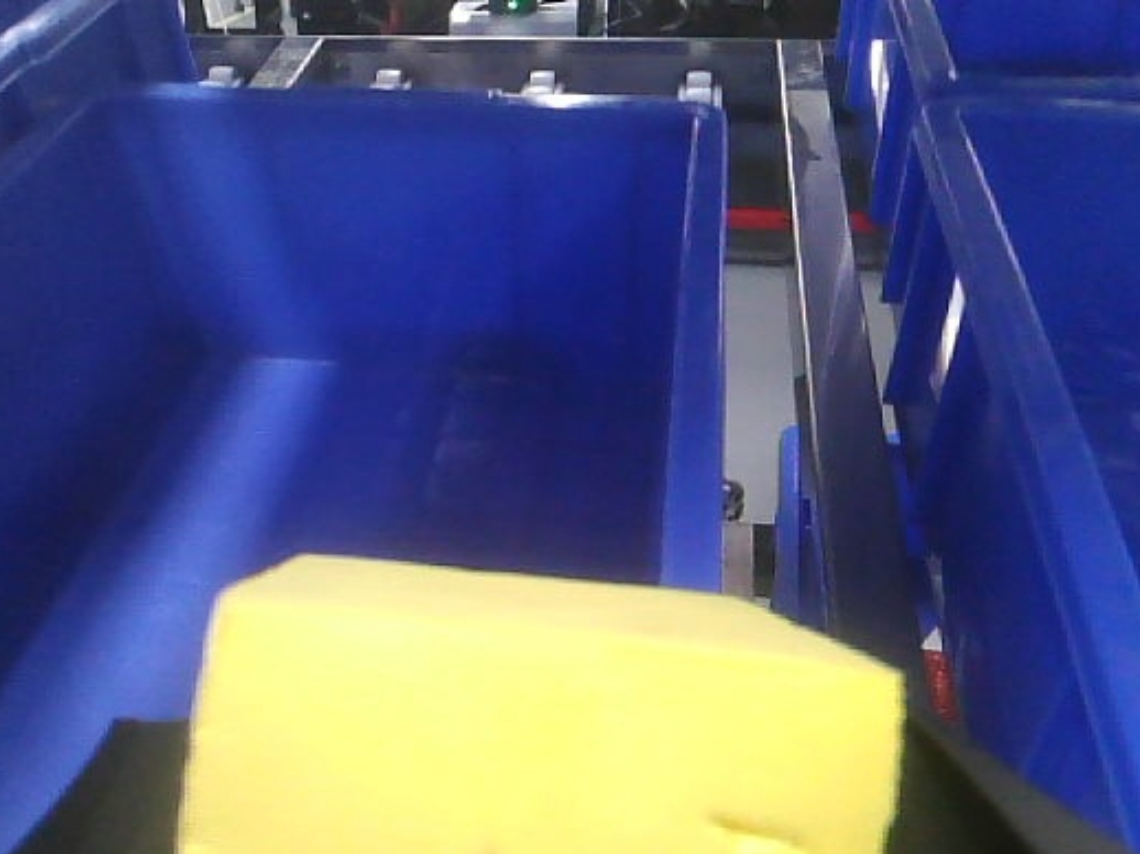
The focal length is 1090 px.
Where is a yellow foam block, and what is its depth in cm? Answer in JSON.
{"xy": [542, 815], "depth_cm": 7.7}
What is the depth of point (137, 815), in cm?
9.0
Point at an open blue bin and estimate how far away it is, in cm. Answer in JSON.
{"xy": [454, 333], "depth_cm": 65.7}
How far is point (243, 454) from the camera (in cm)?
62.2
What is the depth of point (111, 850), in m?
0.09
